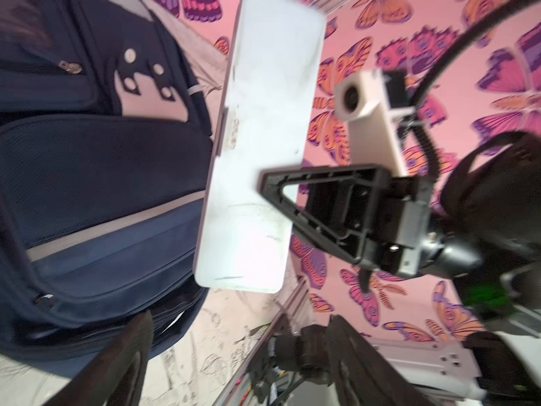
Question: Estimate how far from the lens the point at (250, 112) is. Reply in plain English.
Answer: That's 151 millimetres.

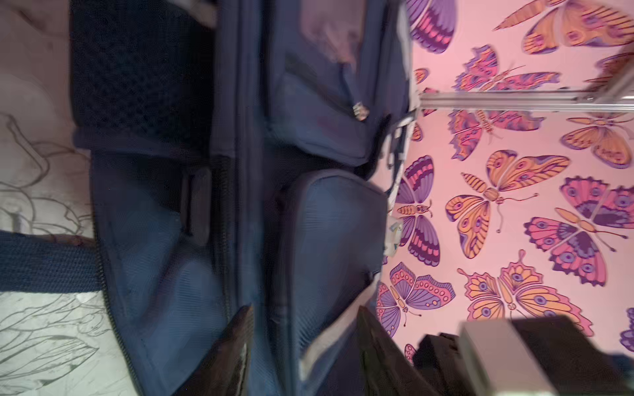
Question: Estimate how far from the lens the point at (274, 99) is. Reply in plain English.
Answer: That's 107 millimetres.

